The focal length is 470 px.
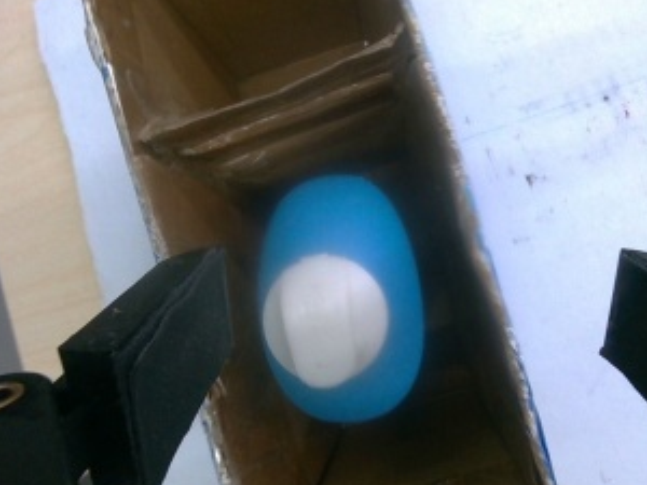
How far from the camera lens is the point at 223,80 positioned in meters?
0.30

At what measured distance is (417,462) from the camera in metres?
0.21

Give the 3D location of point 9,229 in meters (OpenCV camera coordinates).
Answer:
(-0.238, -0.010, 0.383)

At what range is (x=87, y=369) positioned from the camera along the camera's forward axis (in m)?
0.07

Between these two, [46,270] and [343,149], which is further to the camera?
[46,270]

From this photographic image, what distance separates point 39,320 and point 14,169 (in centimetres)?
11.9

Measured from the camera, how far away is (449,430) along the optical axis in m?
0.23

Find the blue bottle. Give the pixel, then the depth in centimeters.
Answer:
[341, 298], 11.7 centimeters

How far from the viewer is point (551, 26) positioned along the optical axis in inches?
11.99

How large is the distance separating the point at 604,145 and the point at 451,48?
0.402ft

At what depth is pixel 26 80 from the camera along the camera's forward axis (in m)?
0.39

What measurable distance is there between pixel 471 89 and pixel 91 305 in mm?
314

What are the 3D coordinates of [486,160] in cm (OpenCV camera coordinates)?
(11.0, -5.5, 30.5)

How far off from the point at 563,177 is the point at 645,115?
2.75 inches

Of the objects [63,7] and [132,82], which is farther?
[63,7]

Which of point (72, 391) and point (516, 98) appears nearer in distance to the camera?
point (72, 391)

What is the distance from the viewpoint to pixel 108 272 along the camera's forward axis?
0.35m

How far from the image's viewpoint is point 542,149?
11.77 inches
